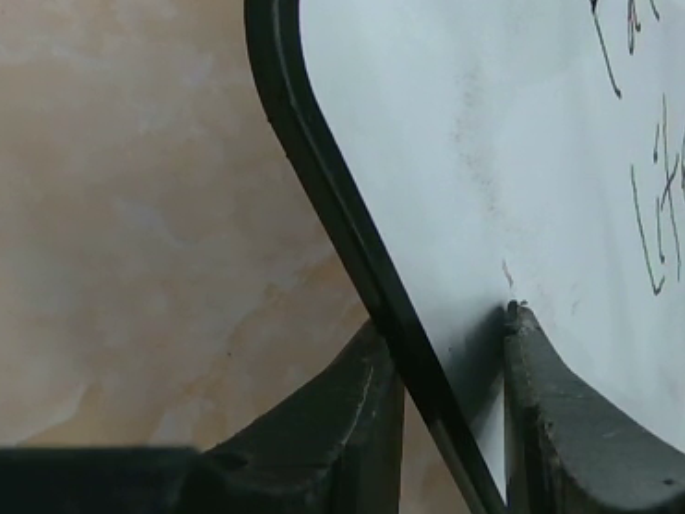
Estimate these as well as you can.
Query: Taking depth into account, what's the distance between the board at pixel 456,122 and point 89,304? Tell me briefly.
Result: My estimate is 16.3cm.
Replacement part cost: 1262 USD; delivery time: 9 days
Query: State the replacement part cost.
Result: 1262 USD
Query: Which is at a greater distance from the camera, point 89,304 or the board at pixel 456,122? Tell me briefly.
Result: Point 89,304 lies farther out.
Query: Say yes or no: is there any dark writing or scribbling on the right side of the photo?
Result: Yes, there is.
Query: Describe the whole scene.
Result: A white surface with a dark, rounded border lies over a tan, mottled surface that looks like stone or tile. Dark handwritten marks run along the right side of the white area. Two black gripper fingers reach in from the bottom, one on each side of the dark border.
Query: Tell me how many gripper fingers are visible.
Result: Two gripper fingers are visible.
